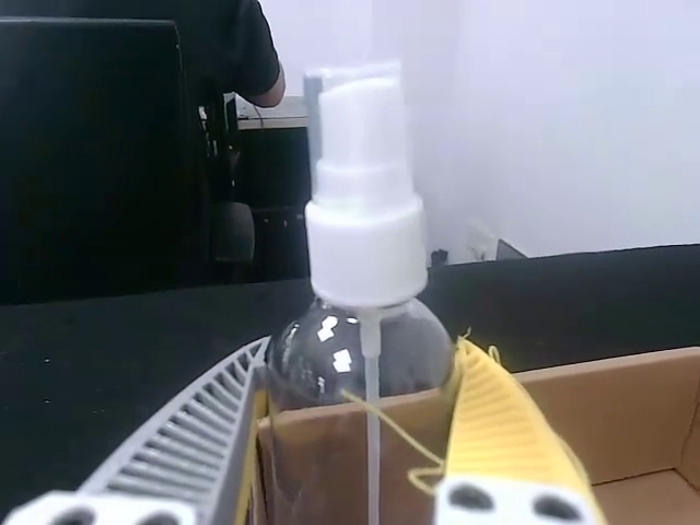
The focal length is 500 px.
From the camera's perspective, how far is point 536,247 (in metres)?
1.212

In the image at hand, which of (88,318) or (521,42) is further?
(521,42)

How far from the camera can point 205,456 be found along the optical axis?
8.5 cm

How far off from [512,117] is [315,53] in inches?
30.59

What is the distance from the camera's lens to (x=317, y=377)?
0.102m

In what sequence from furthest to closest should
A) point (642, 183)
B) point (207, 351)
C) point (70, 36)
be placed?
point (642, 183) > point (70, 36) > point (207, 351)

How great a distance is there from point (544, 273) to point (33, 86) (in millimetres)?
513

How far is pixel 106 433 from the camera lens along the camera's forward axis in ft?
0.759

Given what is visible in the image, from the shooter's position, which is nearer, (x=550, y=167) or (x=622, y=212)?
(x=622, y=212)

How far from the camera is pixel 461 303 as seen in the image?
351 mm

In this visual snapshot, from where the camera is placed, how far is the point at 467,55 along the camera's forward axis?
1428 millimetres

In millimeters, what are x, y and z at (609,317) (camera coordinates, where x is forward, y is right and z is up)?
(332, 181, -41)

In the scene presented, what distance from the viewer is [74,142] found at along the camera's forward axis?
0.532m

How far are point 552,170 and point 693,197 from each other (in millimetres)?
361

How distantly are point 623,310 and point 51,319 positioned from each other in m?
0.379

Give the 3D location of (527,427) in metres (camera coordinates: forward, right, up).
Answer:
(0.091, 0.035, -0.031)

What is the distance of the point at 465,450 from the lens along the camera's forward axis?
0.087 meters

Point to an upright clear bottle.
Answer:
(329, 351)
